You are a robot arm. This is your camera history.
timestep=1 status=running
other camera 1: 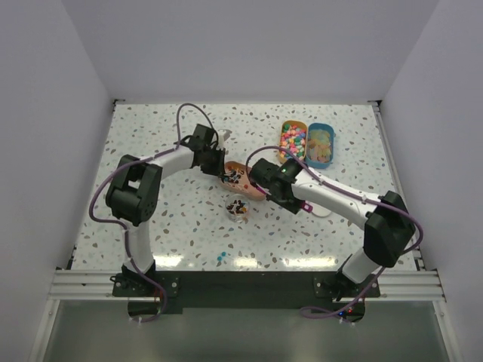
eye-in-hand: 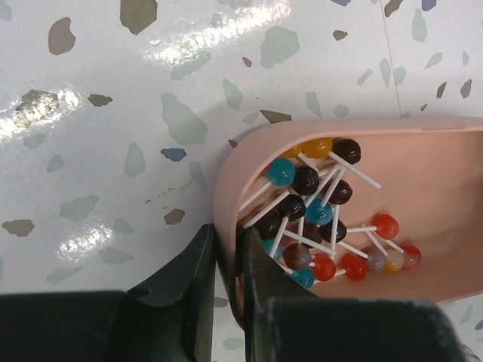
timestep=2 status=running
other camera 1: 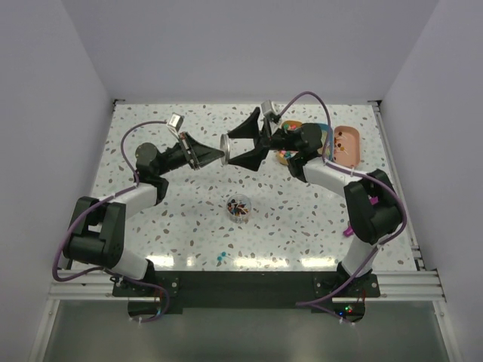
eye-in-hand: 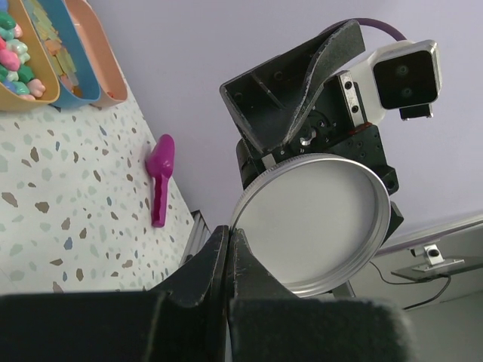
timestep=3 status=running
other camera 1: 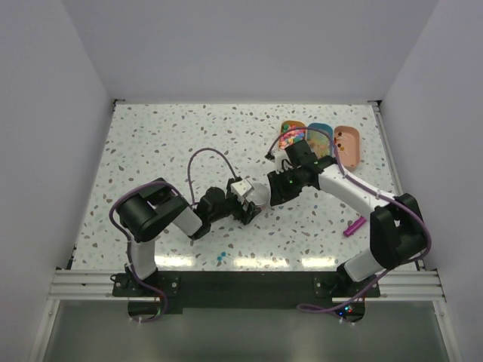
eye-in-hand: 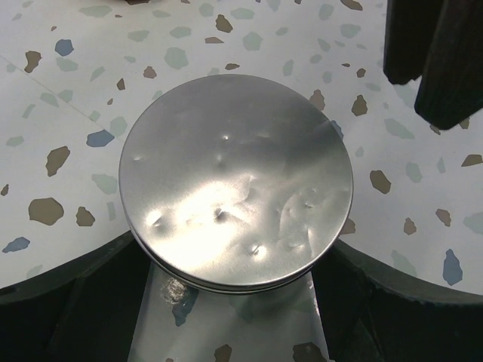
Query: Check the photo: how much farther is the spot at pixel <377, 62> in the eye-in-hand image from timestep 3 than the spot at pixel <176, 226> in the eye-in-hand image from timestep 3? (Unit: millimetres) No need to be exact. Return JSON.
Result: {"value_mm": 132}
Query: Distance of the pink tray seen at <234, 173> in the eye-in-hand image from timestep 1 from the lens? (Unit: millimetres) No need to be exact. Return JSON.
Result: {"value_mm": 120}
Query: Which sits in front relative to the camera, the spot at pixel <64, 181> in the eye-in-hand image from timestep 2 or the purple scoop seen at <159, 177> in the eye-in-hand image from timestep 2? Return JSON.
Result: {"value": "spot at pixel <64, 181> in the eye-in-hand image from timestep 2"}
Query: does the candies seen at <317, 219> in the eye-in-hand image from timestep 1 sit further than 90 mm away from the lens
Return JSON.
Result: {"value": true}
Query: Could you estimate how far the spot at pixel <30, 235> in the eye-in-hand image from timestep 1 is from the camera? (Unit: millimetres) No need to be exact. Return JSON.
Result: {"value_mm": 128}
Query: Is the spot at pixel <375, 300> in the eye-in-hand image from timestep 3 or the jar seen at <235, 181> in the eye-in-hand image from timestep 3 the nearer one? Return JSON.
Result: {"value": "spot at pixel <375, 300> in the eye-in-hand image from timestep 3"}
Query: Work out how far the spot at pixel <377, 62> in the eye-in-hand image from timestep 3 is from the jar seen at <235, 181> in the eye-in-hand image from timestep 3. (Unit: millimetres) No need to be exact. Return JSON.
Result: {"value_mm": 187}
